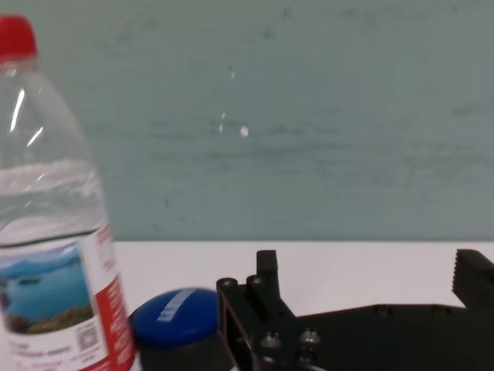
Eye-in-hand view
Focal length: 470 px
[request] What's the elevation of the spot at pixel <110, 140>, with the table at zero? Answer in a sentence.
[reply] The spot at pixel <110, 140> is 12.7 centimeters above the table.
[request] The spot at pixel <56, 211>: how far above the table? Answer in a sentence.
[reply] Measured up from the table, the spot at pixel <56, 211> is at 14.6 centimeters.
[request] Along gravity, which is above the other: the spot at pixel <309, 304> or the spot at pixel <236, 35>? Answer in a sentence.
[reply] The one that's higher is the spot at pixel <236, 35>.
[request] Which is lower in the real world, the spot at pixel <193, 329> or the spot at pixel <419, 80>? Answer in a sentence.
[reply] Of the spot at pixel <193, 329> and the spot at pixel <419, 80>, the spot at pixel <193, 329> is lower.
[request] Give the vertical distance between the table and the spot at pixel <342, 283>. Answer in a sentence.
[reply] Relative to the table, the height of the spot at pixel <342, 283> is 0.0 centimeters.
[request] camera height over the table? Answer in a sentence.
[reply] The lens's height over the table is 20.9 centimeters.
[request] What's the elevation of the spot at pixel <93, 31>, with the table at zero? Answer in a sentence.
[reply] The spot at pixel <93, 31> is 24.4 centimeters above the table.
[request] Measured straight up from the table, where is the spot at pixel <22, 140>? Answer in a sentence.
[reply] Measured up from the table, the spot at pixel <22, 140> is at 18.2 centimeters.
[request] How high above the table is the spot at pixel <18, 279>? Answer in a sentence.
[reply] Relative to the table, the height of the spot at pixel <18, 279> is 12.0 centimeters.
